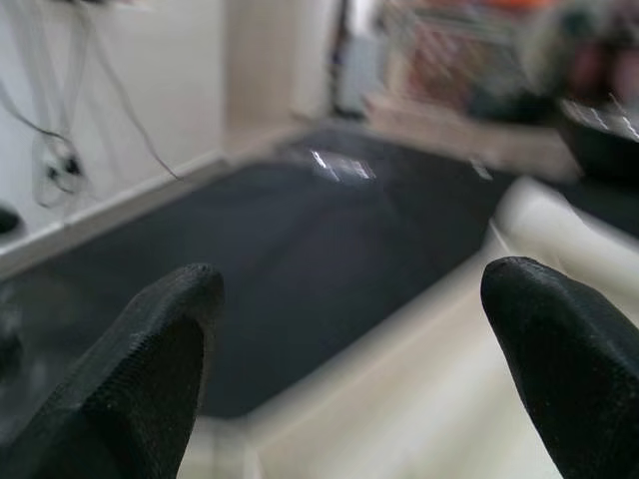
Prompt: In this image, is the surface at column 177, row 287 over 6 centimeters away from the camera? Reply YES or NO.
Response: YES

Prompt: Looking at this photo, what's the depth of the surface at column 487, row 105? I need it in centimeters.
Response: about 92.5 centimeters

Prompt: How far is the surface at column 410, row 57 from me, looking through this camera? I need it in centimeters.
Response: about 97.4 centimeters

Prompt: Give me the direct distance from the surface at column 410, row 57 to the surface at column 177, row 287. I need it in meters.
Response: about 1.025 meters

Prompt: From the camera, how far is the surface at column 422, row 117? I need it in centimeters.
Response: about 101.3 centimeters

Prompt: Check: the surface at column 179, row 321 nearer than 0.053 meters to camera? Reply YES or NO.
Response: NO

